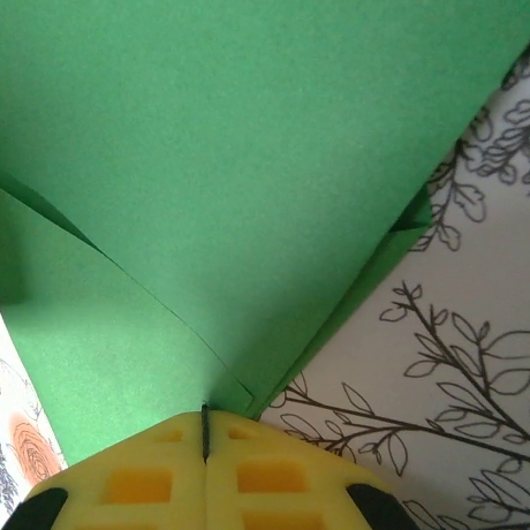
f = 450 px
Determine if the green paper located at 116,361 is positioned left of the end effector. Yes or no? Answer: Yes
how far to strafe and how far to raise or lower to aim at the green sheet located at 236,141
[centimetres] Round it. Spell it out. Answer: Right by zero centimetres, up by six centimetres
